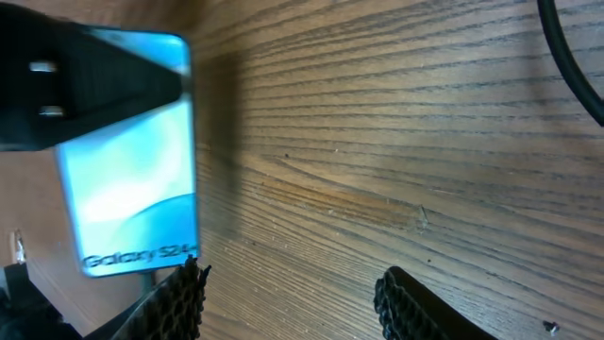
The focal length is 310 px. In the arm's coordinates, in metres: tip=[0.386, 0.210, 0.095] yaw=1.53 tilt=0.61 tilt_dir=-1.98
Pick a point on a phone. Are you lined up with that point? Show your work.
Phone: at (132, 189)
Where the gripper would land, going straight down: (396, 196)
Gap right in the image ≈ -0.145 m
Gap up in the image ≈ -0.002 m
Image right, in the arm's axes = (cos(yaw), sin(yaw)) = (cos(1.53), sin(1.53)) = (0.041, 0.999)
Image up, in the arm's axes = (-sin(yaw), cos(yaw)) = (-0.999, 0.041)
Move = gap right × image right + gap up × image up = -0.145 × (0.041, 0.999) + (-0.002) × (-0.999, 0.041) = (-0.004, -0.145) m
Target = tip + move = (0.386, 0.210) + (-0.004, -0.145) = (0.382, 0.065) m
Length of the move = √((-0.004)² + (-0.145)²) = 0.145 m
Lined up (within 0.02 m)? 0.145 ≥ 0.02, so no
